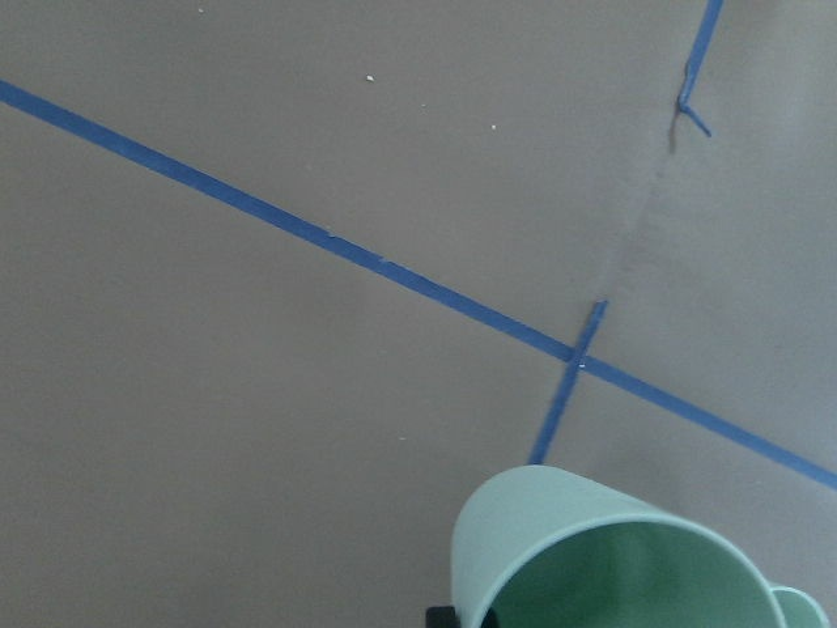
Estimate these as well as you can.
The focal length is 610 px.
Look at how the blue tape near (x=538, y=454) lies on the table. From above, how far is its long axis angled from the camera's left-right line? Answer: 66°
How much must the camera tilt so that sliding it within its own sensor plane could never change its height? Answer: 16°
